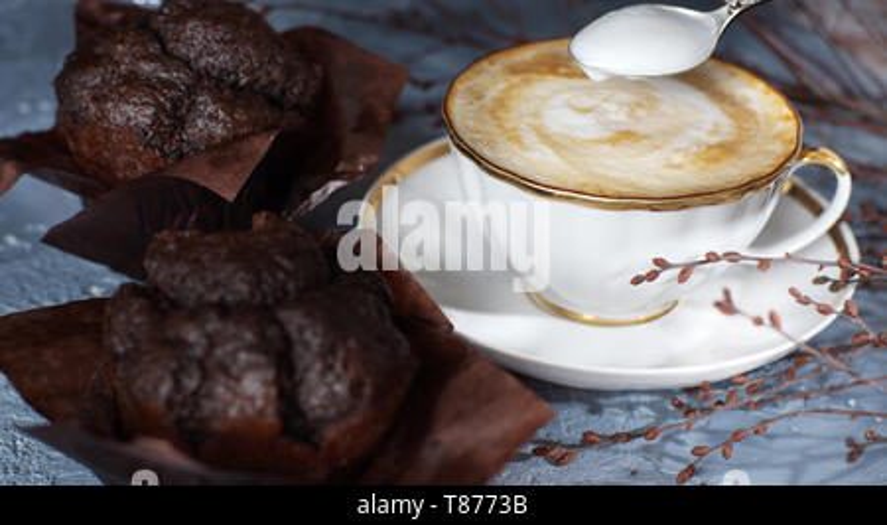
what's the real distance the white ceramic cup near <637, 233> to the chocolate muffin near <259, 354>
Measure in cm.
~11.4 cm
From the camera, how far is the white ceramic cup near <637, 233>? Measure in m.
That's 0.377 m.
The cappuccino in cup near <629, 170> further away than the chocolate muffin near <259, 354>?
Yes
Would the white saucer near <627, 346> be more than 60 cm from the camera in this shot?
No
